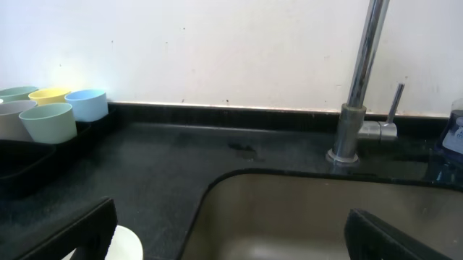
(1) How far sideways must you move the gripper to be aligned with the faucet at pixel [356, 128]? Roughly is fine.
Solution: About 20 centimetres right.
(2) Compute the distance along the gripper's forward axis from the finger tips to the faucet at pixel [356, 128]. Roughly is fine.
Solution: Looks like 27 centimetres.
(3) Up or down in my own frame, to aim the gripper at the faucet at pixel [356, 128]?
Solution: Move the gripper down.
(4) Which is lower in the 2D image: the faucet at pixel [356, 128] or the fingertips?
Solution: In the 2D image, the fingertips appear lower than the faucet at pixel [356, 128].
